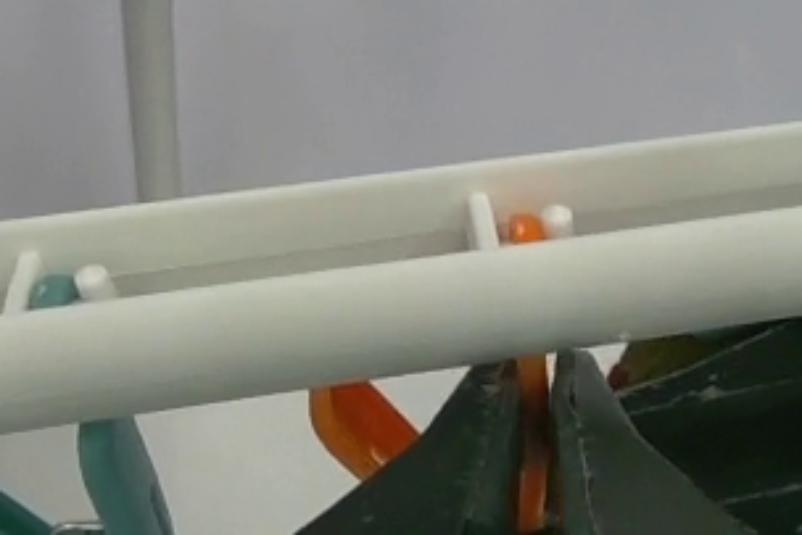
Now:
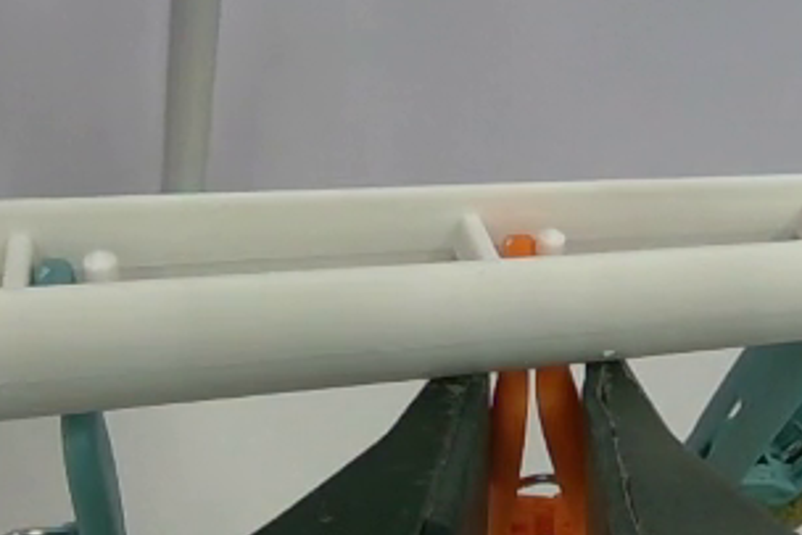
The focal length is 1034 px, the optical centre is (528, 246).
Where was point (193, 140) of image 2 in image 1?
[163, 154]
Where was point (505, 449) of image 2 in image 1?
moved
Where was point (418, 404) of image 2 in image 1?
on the gripper
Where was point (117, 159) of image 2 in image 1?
[92, 184]
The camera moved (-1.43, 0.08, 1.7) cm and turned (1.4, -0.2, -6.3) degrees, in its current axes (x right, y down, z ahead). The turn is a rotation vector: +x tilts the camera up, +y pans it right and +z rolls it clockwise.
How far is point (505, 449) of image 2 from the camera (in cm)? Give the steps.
Same point in image 1: it moved, so can't triangulate
Estimated depth ≈ 13.3 cm
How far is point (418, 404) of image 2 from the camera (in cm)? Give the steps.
Same point in image 1: it moves with the camera, so can't triangulate
Estimated depth ≈ 12.2 cm
